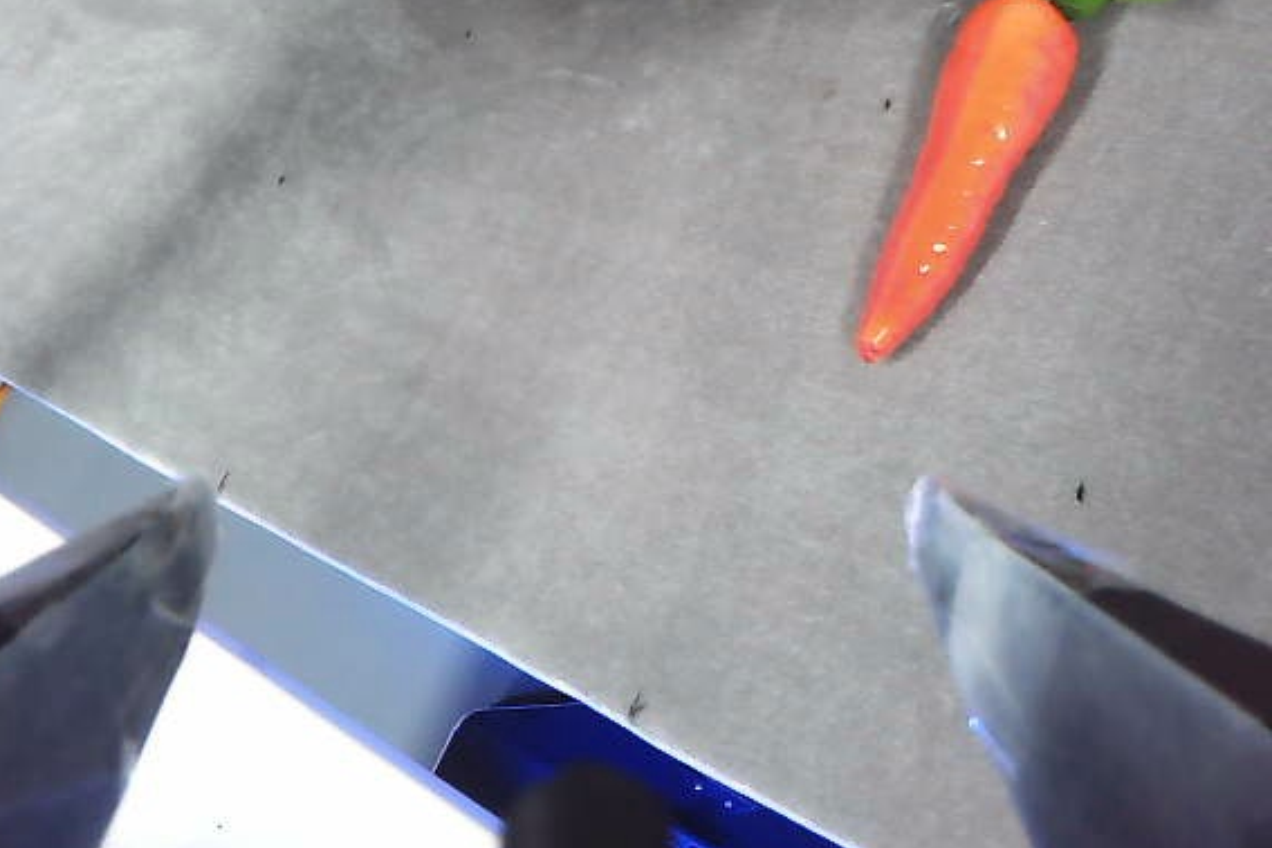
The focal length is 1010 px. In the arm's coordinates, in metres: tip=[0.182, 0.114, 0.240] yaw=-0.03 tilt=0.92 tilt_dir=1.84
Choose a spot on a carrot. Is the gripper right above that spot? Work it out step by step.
Carrot: at (1006, 79)
Where the gripper would land: (822, 716)
Offset right in the picture ≈ 0.091 m
Offset up in the picture ≈ 0.198 m
Picture right, in the arm's axes = (cos(yaw), sin(yaw)) = (cos(-0.03), sin(-0.03)) = (1.000, -0.030)
Picture up, in the arm's axes = (-sin(yaw), cos(yaw)) = (0.030, 1.000)
Move = offset right * picture right + offset up * picture up = 0.091 * (1.000, -0.030) + 0.198 * (0.030, 1.000) = (0.097, 0.195) m
Goal = tip + move = (0.182, 0.114) + (0.097, 0.195) = (0.279, 0.309) m
Distance to move = sqrt(0.097^2 + 0.195^2) = 0.218 m
Lined up (within 0.02 m)? 0.218 >= 0.02, so no
